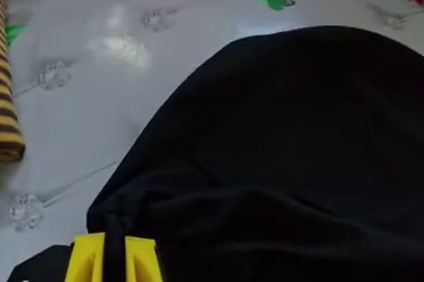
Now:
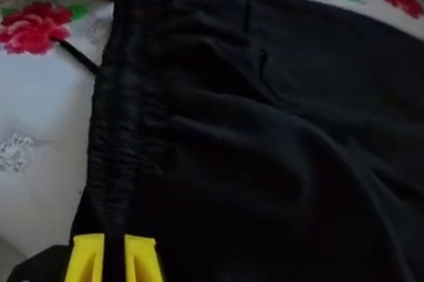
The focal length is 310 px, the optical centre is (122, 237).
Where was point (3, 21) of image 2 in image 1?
out of view
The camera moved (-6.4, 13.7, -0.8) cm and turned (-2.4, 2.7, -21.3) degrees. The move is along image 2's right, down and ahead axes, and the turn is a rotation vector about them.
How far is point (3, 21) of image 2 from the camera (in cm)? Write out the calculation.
Match in image 1: out of view, so can't triangulate
Estimated depth ≈ 27.5 cm
